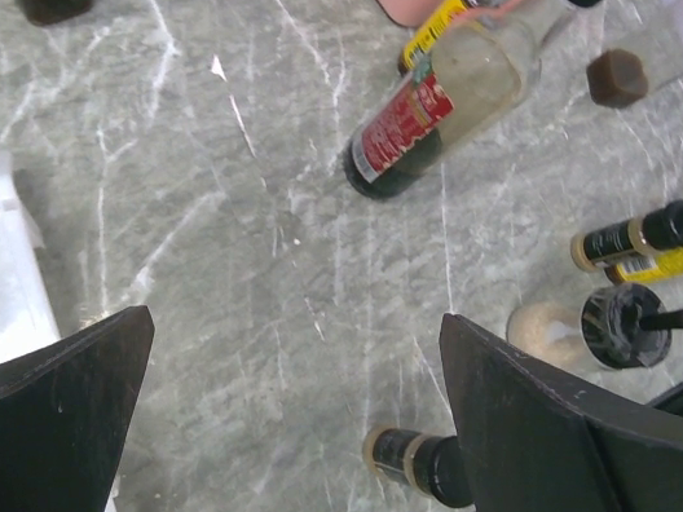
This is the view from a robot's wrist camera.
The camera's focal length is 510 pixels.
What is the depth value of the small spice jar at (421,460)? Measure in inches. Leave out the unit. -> 12.1
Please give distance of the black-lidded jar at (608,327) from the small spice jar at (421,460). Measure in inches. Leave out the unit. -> 6.6
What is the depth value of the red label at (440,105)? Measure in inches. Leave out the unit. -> 12.2
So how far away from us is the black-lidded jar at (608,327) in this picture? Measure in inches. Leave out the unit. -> 14.3
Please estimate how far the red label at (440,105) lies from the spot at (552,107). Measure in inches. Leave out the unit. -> 11.9
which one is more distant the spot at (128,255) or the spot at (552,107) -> spot at (552,107)
